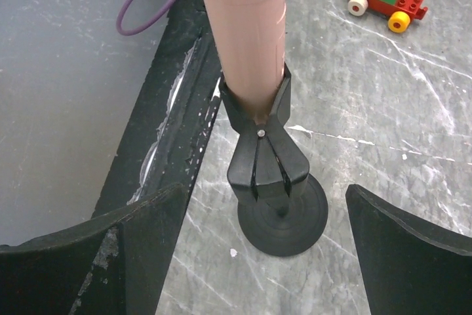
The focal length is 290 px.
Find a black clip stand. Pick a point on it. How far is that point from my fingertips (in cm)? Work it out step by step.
Where the fingertips would meet: pixel (263, 192), depth: about 14.9 cm
Black clip stand: pixel (278, 190), depth: about 14.1 cm
Ahead = object depth - fingertip depth = 14.1 - 14.9 = -0.8 cm
Right of the fingertips: about 0.8 cm
Down from the fingertips: about -0.2 cm
Distance = sqrt(ahead^2 + right^2 + down^2) = sqrt((-0.8)^2 + 0.8^2 + (-0.2)^2) = 1.1 cm
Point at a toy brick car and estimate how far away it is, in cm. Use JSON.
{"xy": [407, 13], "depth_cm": 39.2}
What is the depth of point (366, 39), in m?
0.414
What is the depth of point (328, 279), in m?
0.327
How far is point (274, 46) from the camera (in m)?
0.131
